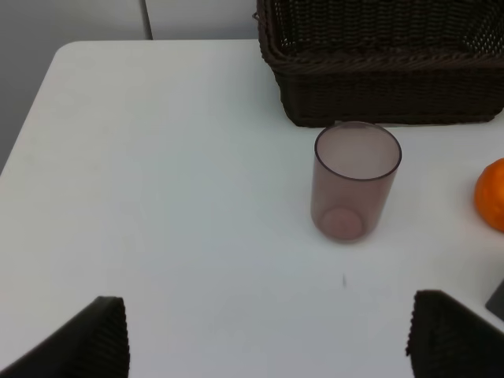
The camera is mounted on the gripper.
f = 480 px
Someone behind the camera has a finger on the orange seen at (489, 192). Should I tell them to slide it right or left to reach the translucent pink cup?
left
In a horizontally flipped copy of this image, which side of the orange seen at (489, 192) would the translucent pink cup be on, right or left?
right
